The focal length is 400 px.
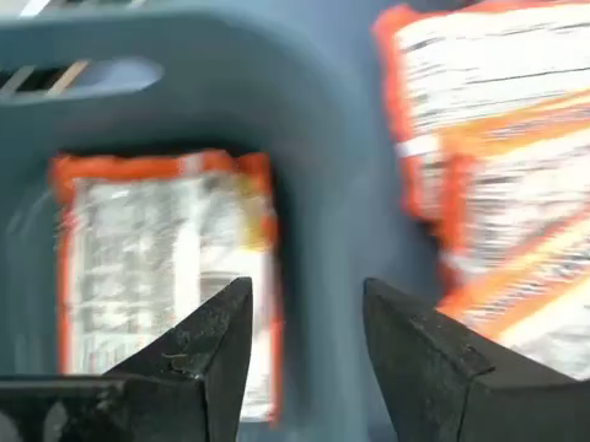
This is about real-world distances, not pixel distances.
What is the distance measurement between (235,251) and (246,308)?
10.1 cm

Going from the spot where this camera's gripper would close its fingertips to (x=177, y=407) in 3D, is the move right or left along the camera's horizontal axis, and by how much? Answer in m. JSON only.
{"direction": "left", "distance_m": 0.018}

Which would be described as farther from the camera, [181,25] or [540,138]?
[540,138]

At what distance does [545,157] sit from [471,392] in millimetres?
140

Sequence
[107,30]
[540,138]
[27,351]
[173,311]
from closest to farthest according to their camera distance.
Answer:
[107,30]
[540,138]
[173,311]
[27,351]

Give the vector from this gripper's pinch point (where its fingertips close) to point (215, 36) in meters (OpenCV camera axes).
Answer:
(-0.026, -0.072, 0.002)

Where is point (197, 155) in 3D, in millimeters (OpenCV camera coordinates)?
(-48, -32, 194)

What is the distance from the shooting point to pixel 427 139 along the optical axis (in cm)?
19.6

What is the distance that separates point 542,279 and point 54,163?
228mm

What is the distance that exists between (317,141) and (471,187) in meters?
0.075

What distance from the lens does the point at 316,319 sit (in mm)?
188

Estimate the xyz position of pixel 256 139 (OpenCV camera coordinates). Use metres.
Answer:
(-0.018, -0.037, 0.180)

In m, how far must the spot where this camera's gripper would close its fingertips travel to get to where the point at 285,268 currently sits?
0.102

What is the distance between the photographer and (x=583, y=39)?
0.214 meters

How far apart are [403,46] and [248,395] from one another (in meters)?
0.181

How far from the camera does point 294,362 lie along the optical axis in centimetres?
21.3

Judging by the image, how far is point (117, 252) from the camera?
18.5 cm

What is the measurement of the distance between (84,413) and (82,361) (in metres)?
0.179

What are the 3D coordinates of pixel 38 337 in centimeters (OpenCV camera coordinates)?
(-13.9, 6.3, 20.6)

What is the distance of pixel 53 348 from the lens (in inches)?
8.15

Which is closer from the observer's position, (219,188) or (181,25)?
(181,25)

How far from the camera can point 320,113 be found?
0.121m

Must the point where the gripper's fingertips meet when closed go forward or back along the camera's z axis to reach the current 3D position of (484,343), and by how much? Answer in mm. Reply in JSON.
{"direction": "back", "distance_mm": 39}

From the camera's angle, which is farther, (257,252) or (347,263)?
(347,263)

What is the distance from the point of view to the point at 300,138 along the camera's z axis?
14.5cm

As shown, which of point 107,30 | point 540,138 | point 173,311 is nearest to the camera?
point 107,30

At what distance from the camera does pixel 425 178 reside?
0.196 metres
